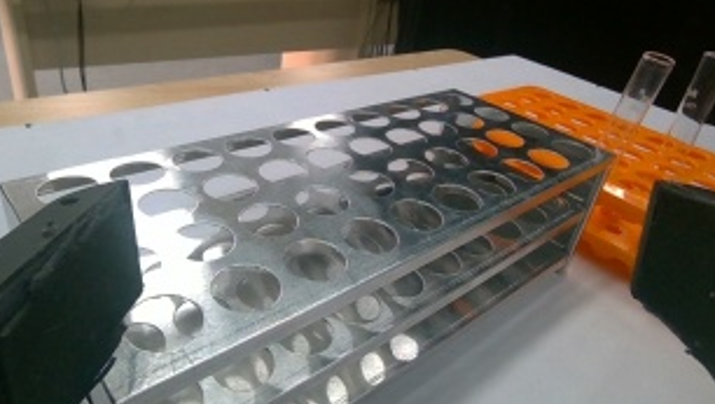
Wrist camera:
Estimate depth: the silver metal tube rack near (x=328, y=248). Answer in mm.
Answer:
156
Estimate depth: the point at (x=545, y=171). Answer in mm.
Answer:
225
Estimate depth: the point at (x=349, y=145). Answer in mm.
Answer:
219
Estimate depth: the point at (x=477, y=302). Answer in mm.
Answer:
224
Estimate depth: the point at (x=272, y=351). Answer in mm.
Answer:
144
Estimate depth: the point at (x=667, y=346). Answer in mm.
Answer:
251
